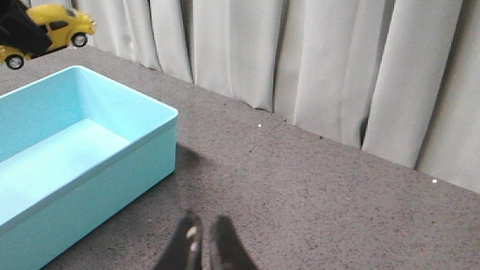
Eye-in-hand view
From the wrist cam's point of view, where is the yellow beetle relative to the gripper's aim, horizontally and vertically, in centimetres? Shift 13.5 centimeters left and 1.3 centimeters up.
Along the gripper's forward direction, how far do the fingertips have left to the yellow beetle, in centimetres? 36.1 centimeters ahead.
